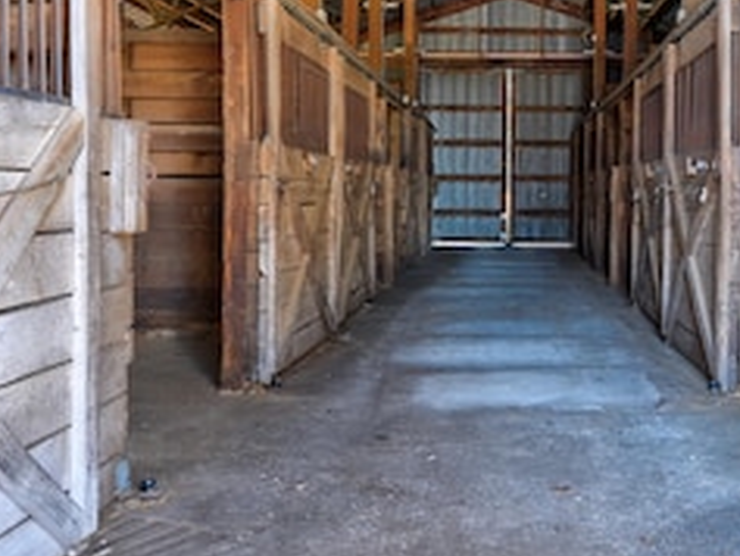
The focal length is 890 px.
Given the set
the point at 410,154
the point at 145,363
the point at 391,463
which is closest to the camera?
the point at 391,463

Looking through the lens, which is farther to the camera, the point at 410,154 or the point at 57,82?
the point at 410,154

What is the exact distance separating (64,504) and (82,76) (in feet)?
4.50

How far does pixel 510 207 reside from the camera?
1951 centimetres

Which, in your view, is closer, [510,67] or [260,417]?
[260,417]

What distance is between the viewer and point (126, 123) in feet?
10.9

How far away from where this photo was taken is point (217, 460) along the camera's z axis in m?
4.07

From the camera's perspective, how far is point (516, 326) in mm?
7707

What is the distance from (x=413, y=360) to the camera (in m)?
6.27

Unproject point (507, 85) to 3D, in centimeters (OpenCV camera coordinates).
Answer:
(312, -431, 1941)

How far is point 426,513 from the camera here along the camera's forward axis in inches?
130

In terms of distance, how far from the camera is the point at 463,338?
281 inches

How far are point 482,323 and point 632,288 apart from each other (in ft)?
6.16

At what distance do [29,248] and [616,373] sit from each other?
3842 mm

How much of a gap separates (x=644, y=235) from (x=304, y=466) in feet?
16.6

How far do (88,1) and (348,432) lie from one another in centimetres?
231

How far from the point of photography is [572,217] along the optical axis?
58.1 feet

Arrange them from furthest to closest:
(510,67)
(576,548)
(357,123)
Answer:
(510,67)
(357,123)
(576,548)

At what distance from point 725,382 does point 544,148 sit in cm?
1502

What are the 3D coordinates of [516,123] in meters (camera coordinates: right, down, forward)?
(3.36, -3.49, 19.57)

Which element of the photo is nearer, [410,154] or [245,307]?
[245,307]

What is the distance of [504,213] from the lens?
1959cm

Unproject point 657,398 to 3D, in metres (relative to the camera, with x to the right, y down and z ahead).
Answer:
(1.62, 0.67, 4.87)
